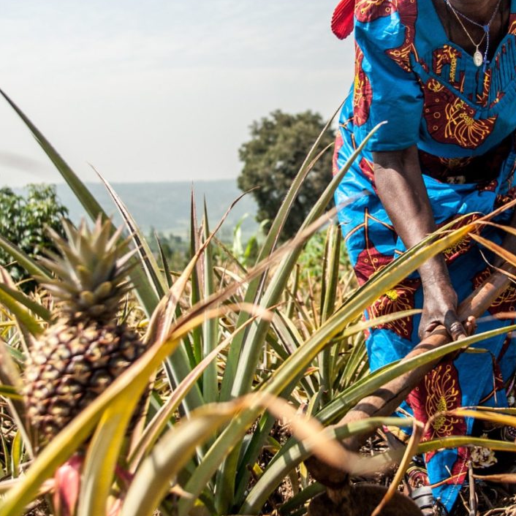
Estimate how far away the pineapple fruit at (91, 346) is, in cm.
102.1
